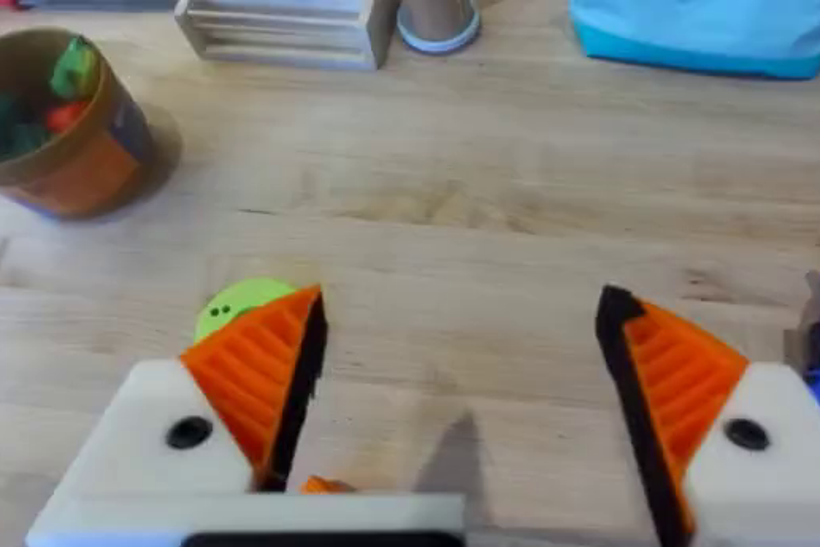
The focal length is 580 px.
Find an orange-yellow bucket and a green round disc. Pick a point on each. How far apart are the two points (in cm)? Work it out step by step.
Orange-yellow bucket: pixel (83, 173), depth: about 44.7 cm
Green round disc: pixel (251, 292), depth: about 44.1 cm
Gap in the image plane: about 16.1 cm
Depth gap = 44.7 - 44.1 = 0.6 cm
Distance = sqrt(gap in the image plane^2 + depth gap^2) = sqrt(16.1^2 + 0.6^2) = 16.1 cm
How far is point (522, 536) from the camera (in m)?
0.38
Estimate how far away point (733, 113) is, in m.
0.51
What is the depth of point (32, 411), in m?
0.43
